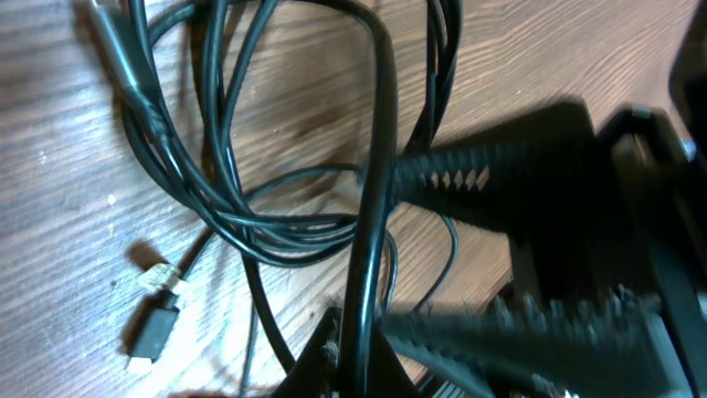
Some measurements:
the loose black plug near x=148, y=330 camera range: 0.144 metres.
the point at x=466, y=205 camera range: 0.147 metres.
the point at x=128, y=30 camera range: 0.108 metres.
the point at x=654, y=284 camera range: 0.090 metres.
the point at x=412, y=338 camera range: 0.100 metres.
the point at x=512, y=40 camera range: 0.256 metres.
